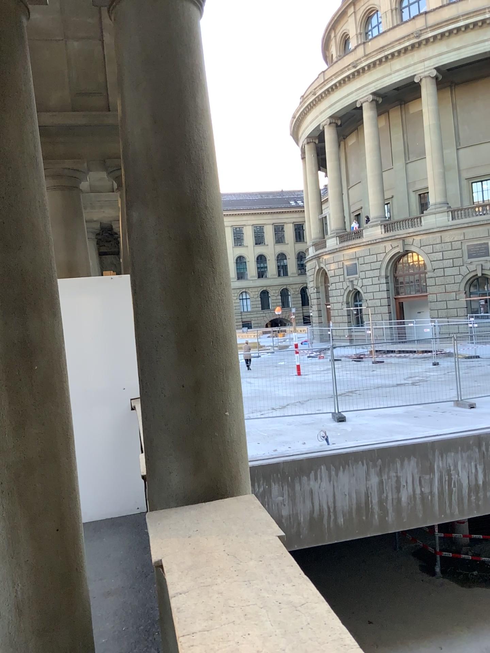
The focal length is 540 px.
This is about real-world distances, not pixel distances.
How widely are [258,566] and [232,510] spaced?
431 millimetres

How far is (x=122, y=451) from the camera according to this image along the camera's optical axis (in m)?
4.77

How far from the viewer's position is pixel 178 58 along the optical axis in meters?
2.03

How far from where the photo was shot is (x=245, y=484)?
211 centimetres

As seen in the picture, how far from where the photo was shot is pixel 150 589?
11.0 feet

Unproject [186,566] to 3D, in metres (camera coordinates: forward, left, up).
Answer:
(1.44, 0.15, -0.66)

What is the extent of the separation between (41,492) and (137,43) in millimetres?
1691

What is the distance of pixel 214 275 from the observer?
2080 millimetres

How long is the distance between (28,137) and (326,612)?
1803 millimetres

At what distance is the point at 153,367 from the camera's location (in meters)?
2.04

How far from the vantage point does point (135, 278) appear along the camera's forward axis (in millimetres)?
2111

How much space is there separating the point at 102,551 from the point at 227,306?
8.94 ft

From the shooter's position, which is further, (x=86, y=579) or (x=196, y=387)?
(x=86, y=579)

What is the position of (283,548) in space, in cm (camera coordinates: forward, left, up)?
(155, -11, -65)

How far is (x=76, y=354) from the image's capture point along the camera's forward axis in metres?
4.75

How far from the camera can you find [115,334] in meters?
4.80

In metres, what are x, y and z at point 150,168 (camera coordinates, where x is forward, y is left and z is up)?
(2.03, 0.35, 0.57)

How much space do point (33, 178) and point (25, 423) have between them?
2.91 feet

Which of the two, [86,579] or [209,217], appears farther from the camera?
[86,579]

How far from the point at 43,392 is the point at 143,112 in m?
1.10
